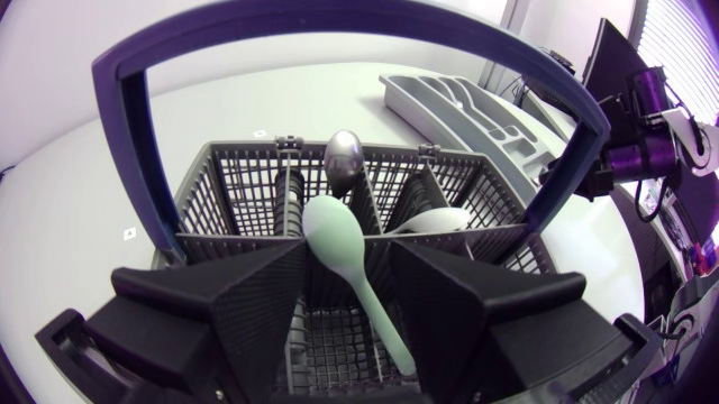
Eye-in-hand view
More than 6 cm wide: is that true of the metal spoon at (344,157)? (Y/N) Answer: N
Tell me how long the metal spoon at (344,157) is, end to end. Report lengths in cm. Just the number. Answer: 4.5
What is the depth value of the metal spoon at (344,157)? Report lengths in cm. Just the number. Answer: 16.4
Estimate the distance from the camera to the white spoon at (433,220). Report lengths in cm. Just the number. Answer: 15.0
